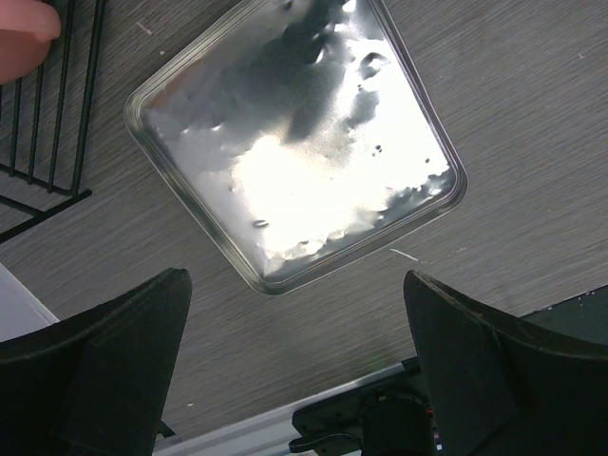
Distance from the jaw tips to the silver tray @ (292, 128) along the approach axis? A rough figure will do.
0.14 m
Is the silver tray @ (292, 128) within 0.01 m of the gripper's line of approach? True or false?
false
